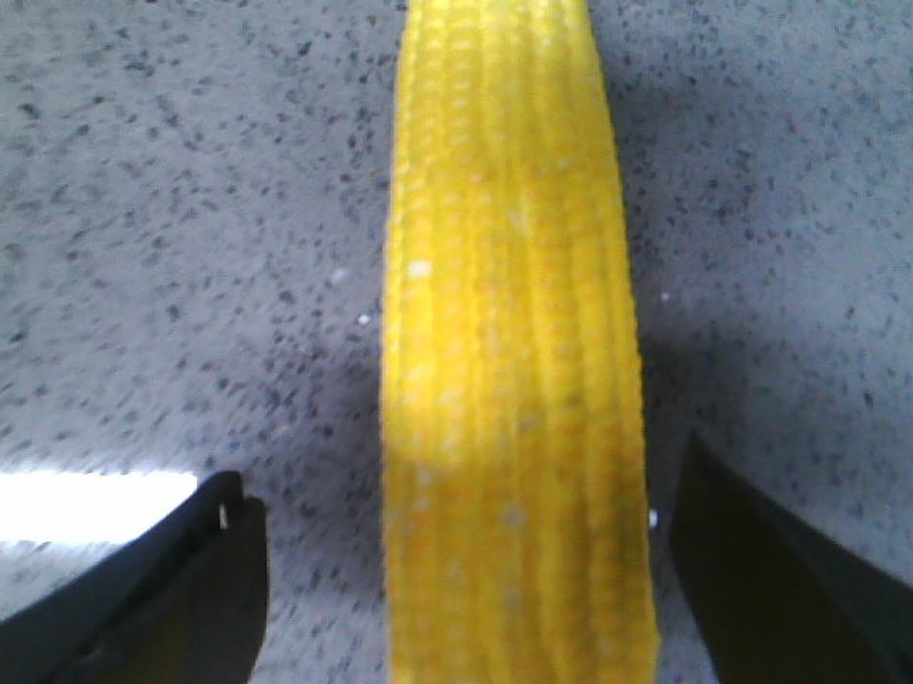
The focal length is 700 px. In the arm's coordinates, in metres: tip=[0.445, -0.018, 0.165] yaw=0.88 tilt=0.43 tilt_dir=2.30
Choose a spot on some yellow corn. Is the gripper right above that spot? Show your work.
Yellow corn: at (515, 499)
Going straight down, the gripper lands at: (470, 517)
Error right in the image ≈ 0.007 m
Error up in the image ≈ 0.003 m
Image right, in the arm's axes = (cos(yaw), sin(yaw)) = (cos(0.88), sin(0.88)) = (0.637, 0.771)
Image up, in the arm's axes = (-sin(yaw), cos(yaw)) = (-0.771, 0.637)
Move = error right × image right + error up × image up = 0.007 × (0.637, 0.771) + 0.003 × (-0.771, 0.637) = (0.002, 0.007) m
Target = tip + move = (0.445, -0.018) + (0.002, 0.007) = (0.447, -0.011) m
Distance to move = √(0.002² + 0.007²) = 0.007 m
Lined up (within 0.02 m)? 0.007 < 0.02, so yes
